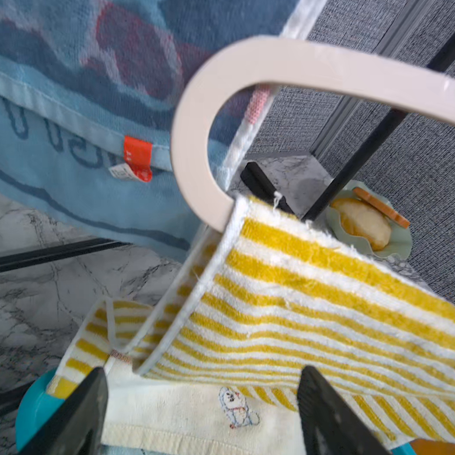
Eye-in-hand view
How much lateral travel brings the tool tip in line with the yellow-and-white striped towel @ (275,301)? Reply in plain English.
The arm's lateral step to align the jaws with the yellow-and-white striped towel @ (275,301) is 3.9 cm to the right.
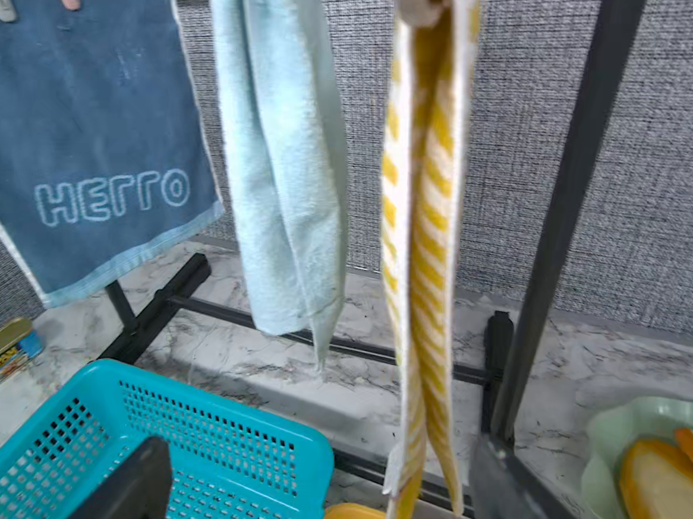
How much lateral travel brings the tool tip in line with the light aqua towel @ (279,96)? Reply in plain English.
The arm's lateral step to align the jaws with the light aqua towel @ (279,96) is 2.7 cm to the left.
